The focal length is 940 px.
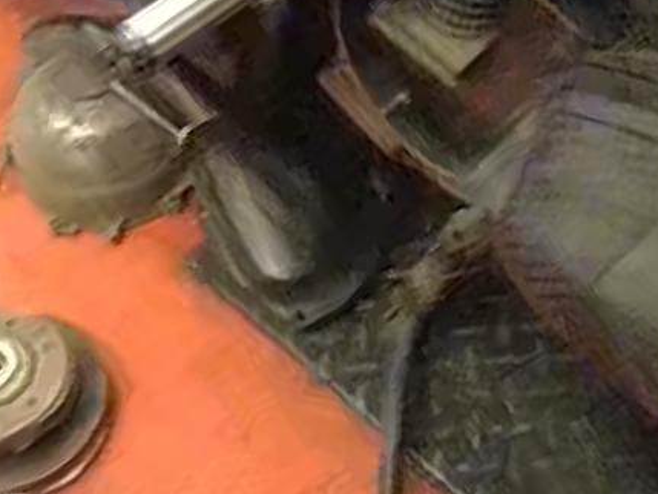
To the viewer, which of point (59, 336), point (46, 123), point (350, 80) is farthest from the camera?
point (46, 123)

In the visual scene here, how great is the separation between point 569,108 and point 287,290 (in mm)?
484

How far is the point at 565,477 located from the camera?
0.761 meters

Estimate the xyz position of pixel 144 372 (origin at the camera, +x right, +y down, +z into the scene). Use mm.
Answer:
(-159, 108, 815)

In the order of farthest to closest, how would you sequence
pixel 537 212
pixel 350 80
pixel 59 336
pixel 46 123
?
pixel 46 123
pixel 59 336
pixel 350 80
pixel 537 212

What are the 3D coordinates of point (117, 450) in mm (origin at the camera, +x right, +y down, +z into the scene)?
(-173, 166, 773)

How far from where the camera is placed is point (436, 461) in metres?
0.761

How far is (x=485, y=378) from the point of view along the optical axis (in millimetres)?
800

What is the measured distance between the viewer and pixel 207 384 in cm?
80.7

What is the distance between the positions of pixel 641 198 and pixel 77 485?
552 mm

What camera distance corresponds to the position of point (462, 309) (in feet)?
2.708

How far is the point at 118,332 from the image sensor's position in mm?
841

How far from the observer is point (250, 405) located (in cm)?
79.5

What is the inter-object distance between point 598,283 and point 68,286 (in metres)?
0.609

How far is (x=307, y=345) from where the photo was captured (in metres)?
0.821

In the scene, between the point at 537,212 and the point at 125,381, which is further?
the point at 125,381

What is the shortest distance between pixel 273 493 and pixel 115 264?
26.3 centimetres

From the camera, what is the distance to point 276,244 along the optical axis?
31.17 inches

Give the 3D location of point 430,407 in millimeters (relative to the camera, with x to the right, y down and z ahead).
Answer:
(83, 132, 784)

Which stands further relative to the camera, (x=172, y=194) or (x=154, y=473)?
(x=172, y=194)

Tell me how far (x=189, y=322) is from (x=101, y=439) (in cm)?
13.1

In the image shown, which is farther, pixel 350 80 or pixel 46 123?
pixel 46 123

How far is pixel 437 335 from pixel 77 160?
354 millimetres
